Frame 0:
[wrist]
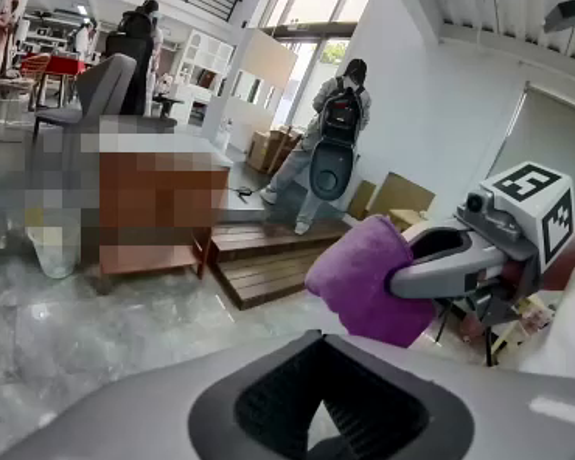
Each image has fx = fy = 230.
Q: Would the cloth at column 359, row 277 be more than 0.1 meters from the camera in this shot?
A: Yes
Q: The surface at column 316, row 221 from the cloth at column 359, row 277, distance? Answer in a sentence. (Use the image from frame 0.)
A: I'd say 2.62 meters.
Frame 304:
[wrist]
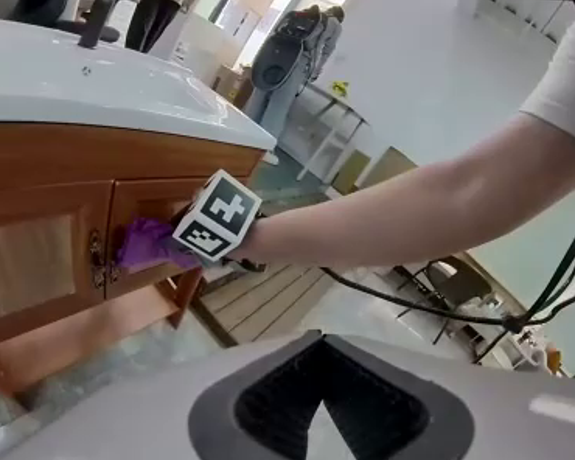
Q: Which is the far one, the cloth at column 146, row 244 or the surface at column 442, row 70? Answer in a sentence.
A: The surface at column 442, row 70 is more distant.
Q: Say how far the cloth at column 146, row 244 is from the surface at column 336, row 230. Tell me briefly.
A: Roughly 0.32 meters in a straight line.
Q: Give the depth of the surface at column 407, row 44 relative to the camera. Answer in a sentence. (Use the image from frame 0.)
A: I'd estimate 2.36 meters.
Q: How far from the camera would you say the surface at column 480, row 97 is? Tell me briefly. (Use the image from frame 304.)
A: Around 1.74 meters.
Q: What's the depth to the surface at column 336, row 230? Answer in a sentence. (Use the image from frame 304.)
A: It's 0.26 meters away.
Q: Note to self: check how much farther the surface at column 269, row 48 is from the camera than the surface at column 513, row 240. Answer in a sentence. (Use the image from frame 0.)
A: My estimate is 3.28 meters.
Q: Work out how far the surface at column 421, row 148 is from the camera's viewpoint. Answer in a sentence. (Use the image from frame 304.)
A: That's 2.17 meters.
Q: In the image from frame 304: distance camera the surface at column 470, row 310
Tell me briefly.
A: Maybe 2.08 meters.
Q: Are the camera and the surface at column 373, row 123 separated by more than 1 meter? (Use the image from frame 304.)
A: Yes
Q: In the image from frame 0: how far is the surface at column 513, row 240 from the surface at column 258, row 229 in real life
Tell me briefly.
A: About 1.98 meters apart.
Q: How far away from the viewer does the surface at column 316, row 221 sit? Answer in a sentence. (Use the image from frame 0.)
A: The camera is 2.78 meters from the surface at column 316, row 221.
